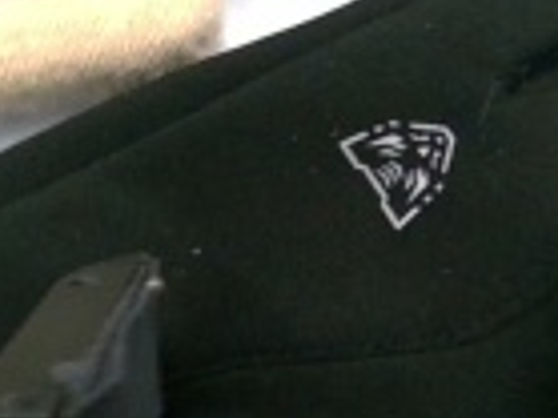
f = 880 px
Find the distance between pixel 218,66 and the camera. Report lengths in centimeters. 11.8
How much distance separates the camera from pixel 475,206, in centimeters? 10.9
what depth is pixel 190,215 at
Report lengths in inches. 4.2
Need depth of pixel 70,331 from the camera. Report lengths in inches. 3.1
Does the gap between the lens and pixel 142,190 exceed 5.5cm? yes
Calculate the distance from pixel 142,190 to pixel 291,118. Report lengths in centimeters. 2.1
